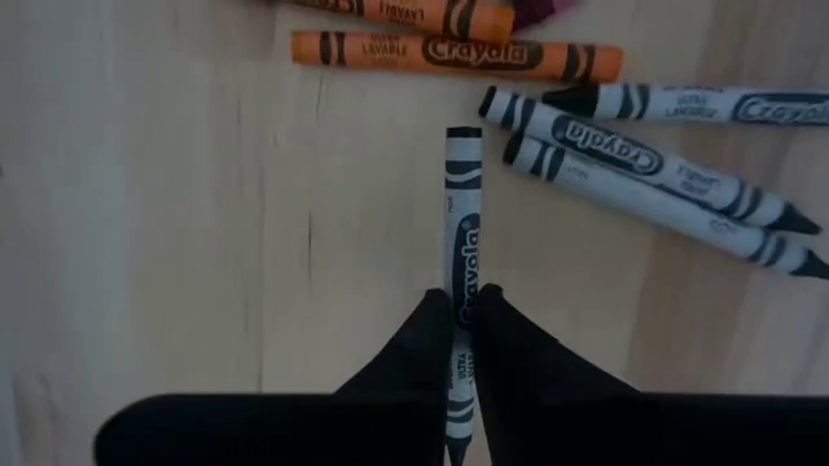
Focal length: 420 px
If you ran np.flipud on the photo, which side would the orange crayon at pixel (565, 62) appear on, left or right?
[A] right
[B] left

[A]

To guide a person at the camera from the grey-white crayon at pixel (713, 188) to the white crayon at pixel (464, 144), do I say go right or left?
[A] left
[B] right

[A]

In a selfie-style mirrored version of this photo, is the orange crayon at pixel (565, 62) on the right side?
[A] yes
[B] no

[B]

To shift a digital zoom from framing the grey-white crayon at pixel (713, 188) to framing the white crayon at pixel (464, 144), which horizontal direction must the view pan in the image, right or left?
[A] left
[B] right

[A]

